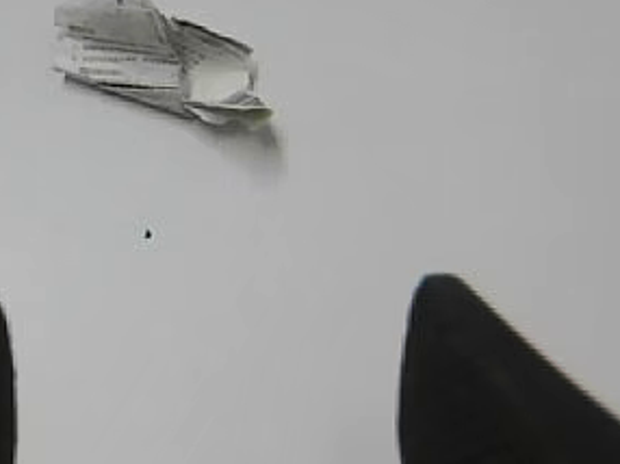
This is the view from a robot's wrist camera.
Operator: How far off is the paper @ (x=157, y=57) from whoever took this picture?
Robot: 0.384 metres, roughly.
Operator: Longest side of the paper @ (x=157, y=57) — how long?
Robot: Probably 0.078 metres.
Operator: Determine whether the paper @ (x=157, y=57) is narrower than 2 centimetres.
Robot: no
